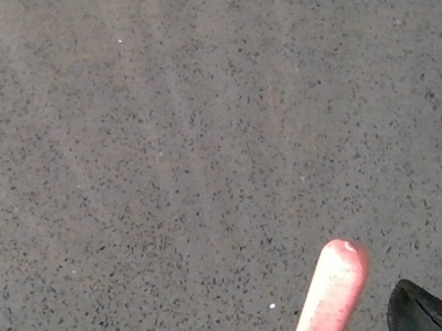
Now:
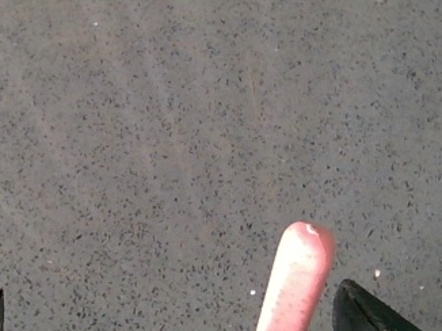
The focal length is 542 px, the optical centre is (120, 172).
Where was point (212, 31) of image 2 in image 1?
[233, 50]
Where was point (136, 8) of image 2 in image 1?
[159, 26]
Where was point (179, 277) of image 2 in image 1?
[200, 289]
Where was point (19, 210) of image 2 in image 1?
[44, 221]
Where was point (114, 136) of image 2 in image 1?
[137, 150]
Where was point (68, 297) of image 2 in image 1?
[91, 307]
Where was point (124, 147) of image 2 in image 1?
[146, 161]
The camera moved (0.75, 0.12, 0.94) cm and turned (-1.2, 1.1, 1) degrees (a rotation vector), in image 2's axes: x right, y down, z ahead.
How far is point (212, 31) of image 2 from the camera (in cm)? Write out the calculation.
Same point in image 1: (233, 50)
Lens distortion: small
With the camera's turn undone = (233, 50) rotated by (1.2, -1.1, -1) degrees = (220, 37)
Shift in x = 220 - 212 = 8 px, too small to triangulate
Estimated depth ~ 35.1 cm
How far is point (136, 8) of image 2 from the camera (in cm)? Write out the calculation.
Same point in image 1: (159, 26)
Lens distortion: small
With the camera's turn undone = (159, 26) rotated by (1.2, -1.1, -1) degrees = (146, 13)
Shift in x = 146 - 136 = 10 px
Pixels from centre = 146 - 120 = 26 px
Depth = (focal length * move right - pixels from centre * move ahead) / shift = (542 * 0.75 - 26 * 0.94) / 10 = (406.5 - 24.44) / 10 = 382.06 / 10 = 38.2 cm
